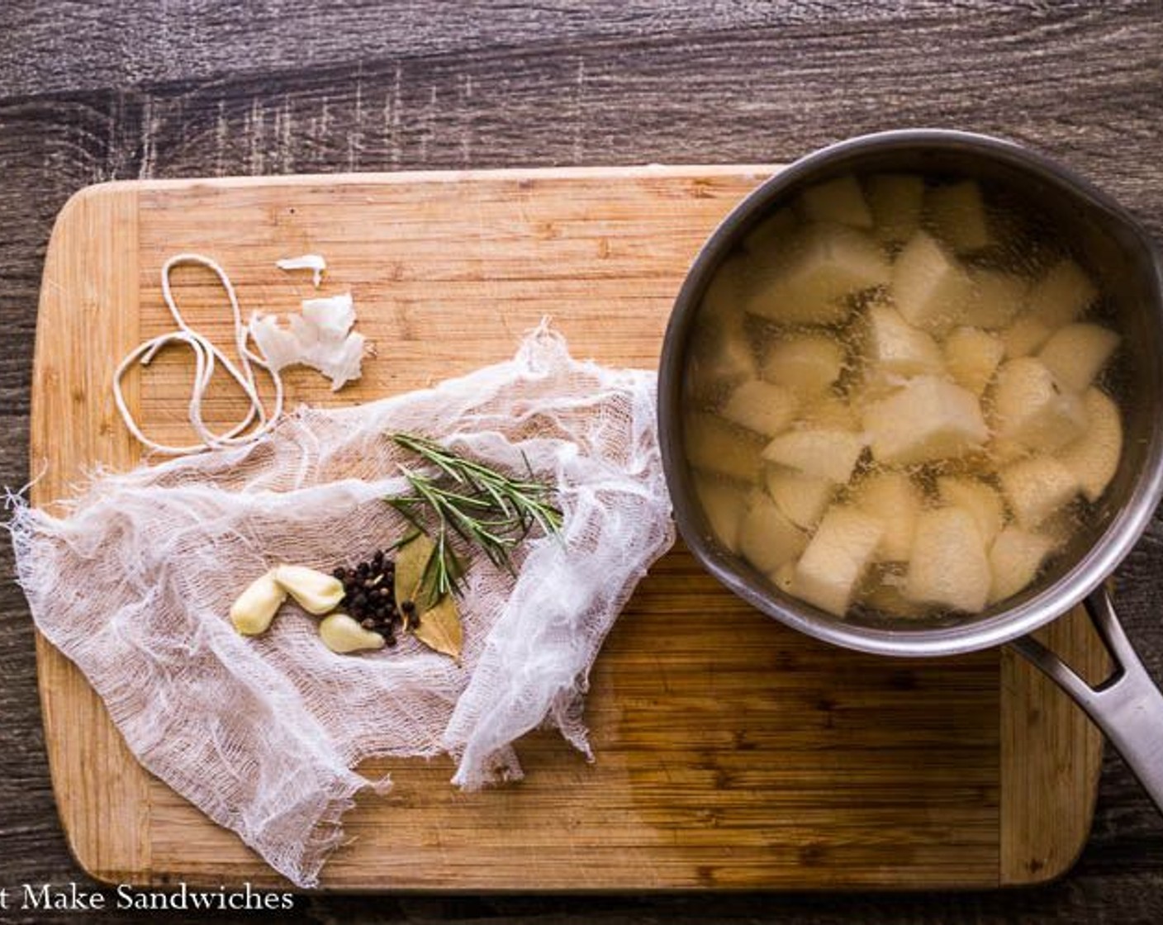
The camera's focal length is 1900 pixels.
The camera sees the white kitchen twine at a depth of 81 cm.
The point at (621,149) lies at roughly 83 cm from the camera.
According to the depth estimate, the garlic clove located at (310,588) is 80 cm from the camera.
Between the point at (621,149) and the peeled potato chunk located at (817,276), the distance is 14 cm.
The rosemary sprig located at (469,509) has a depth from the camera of 80 cm.
